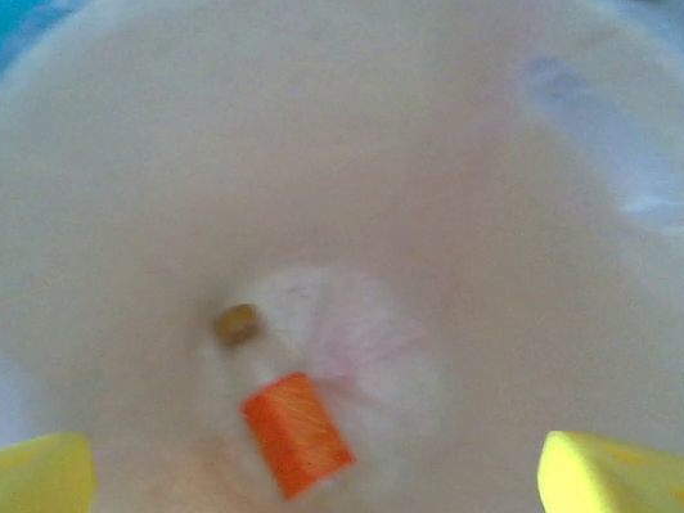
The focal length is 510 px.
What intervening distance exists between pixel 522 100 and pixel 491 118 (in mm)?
13

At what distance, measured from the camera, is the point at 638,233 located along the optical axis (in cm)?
20.1

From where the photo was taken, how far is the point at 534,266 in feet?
0.84

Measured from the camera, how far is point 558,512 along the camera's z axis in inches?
3.51

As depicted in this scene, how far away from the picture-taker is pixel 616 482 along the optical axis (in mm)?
73

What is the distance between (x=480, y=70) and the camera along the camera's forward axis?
199 mm

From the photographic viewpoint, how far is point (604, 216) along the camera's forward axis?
8.18 inches

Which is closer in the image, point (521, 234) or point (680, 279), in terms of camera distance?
point (680, 279)

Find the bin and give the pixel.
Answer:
(100, 151)

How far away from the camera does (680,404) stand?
21.0 cm

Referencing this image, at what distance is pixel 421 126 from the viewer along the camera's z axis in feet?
0.75

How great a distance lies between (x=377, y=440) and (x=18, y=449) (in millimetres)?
307

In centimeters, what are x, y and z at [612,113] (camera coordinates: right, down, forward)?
(9.2, -4.9, 17.8)

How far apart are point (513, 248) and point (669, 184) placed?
0.08 metres

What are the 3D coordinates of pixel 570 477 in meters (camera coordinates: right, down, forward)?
(0.038, 0.037, 0.085)
